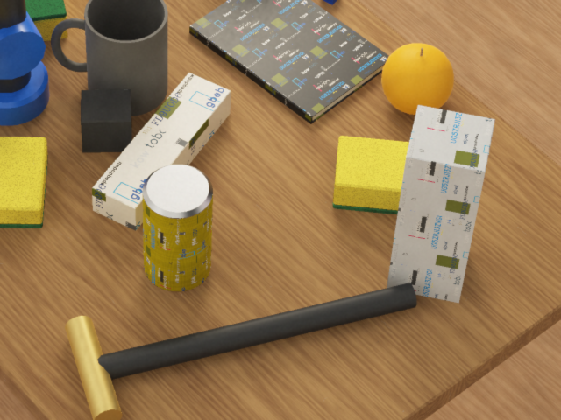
Q1. Depth estimate for the mug at pixel (x=118, y=57), please.
A1. 1.89 metres

Q2. What is the distance between the book at pixel (x=292, y=52) and the point at (x=34, y=139), measured point to point?
A2. 0.31 metres

Q3. From where this photo was taken, how far away is the sponge at pixel (x=369, y=174)?
A3. 1.87 metres

Q4. How much larger is the depth of the point at (x=312, y=102) than that of the point at (x=433, y=156)?
A4. 0.29 metres

Q5. I'd like to know the distance between the mug at pixel (x=118, y=57) and the sponge at pixel (x=369, y=174).
A5. 0.28 metres

Q6. Which of the point at (x=450, y=228) and the book at pixel (x=292, y=52) is the camera farther from?
A6. the book at pixel (x=292, y=52)

